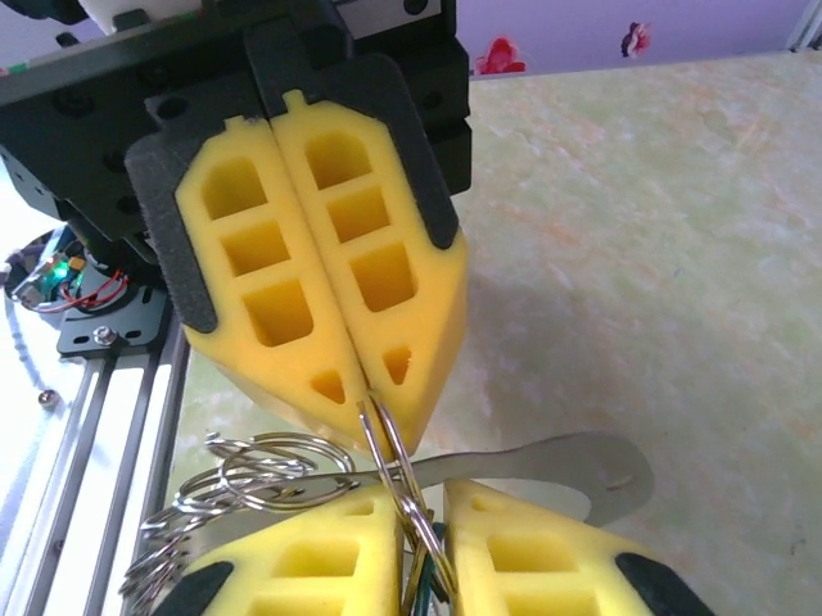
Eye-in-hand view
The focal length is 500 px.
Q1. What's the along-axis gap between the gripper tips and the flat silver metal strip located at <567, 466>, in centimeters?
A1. Around 16.4 cm forward.

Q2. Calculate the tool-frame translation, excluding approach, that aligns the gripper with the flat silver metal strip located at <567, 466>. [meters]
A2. The gripper should go 0.090 m right and 0.140 m down.

